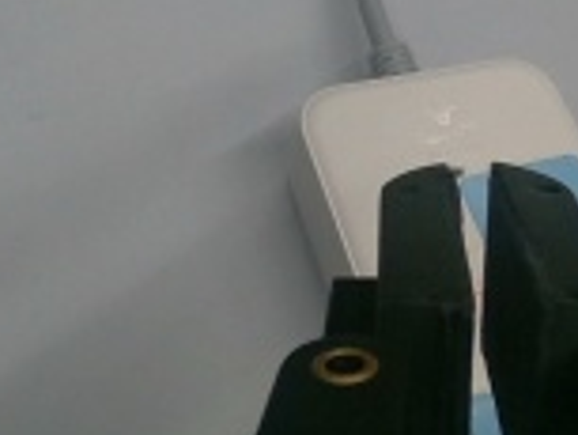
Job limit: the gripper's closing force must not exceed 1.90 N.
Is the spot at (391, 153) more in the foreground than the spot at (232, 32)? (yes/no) Yes
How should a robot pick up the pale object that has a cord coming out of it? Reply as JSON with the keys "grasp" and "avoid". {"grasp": "hold the body by its opposite sides", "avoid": "pulling or bending the cord"}
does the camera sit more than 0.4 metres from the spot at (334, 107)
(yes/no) No
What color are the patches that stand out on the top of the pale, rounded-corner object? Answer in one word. Blue
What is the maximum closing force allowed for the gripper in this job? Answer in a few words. 1.90 N
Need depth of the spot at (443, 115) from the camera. Roughly 0.199 metres
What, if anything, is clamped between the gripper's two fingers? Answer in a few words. Nothing, the gap looks empty
